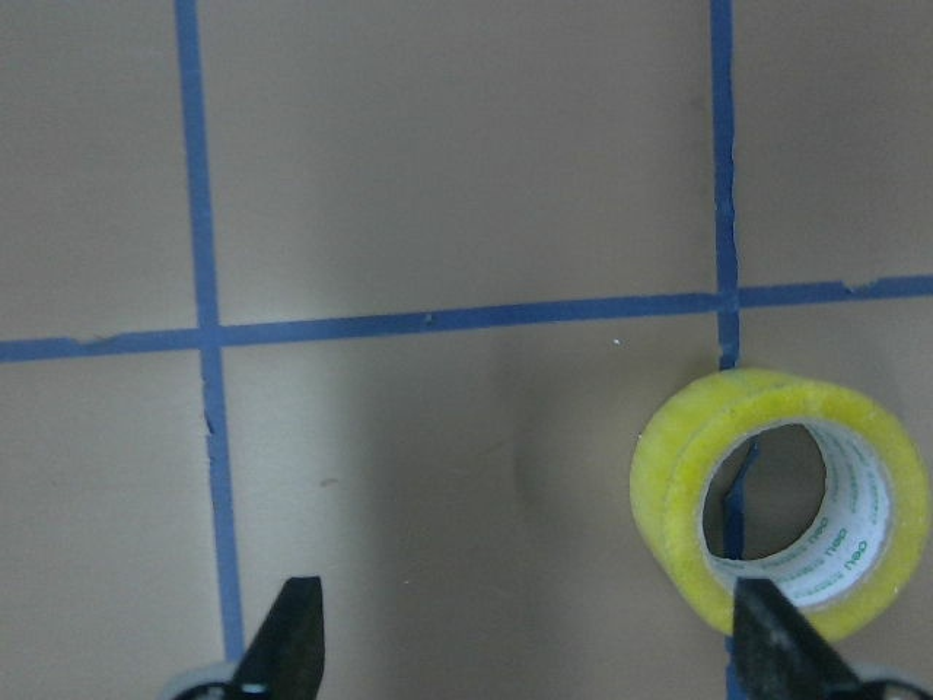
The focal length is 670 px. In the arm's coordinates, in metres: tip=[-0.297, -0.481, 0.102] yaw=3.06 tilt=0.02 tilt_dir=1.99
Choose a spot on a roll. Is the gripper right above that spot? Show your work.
Roll: pixel (853, 560)
Going straight down, the gripper lands at: (498, 458)
Error right in the picture ≈ 0.134 m
Error up in the picture ≈ -0.034 m
Picture right, in the arm's axes = (cos(yaw), sin(yaw)) = (cos(3.06), sin(3.06)) = (-0.997, 0.082)
Picture up, in the arm's axes = (-sin(yaw), cos(yaw)) = (-0.082, -0.997)
Move = error right × picture right + error up × picture up = 0.134 × (-0.997, 0.082) + (-0.034) × (-0.082, -0.997) = (-0.131, 0.045) m
Goal = tip + move = (-0.297, -0.481) + (-0.131, 0.045) = (-0.428, -0.436) m
Distance to move = √((-0.131)² + 0.045²) = 0.139 m
Lined up (within 0.02 m)? 0.139 ≥ 0.02, so no
